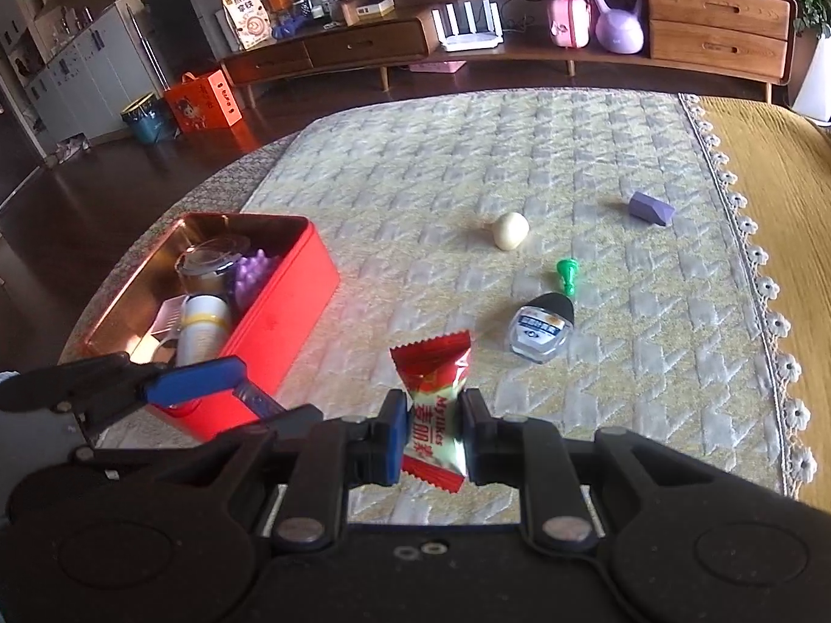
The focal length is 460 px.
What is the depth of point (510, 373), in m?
0.285
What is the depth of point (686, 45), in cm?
117.0
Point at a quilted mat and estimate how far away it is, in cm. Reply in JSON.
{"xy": [566, 171], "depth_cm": 41.1}
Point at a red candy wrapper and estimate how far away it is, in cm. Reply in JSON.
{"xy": [436, 414], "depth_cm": 14.0}
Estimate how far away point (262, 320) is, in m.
0.296
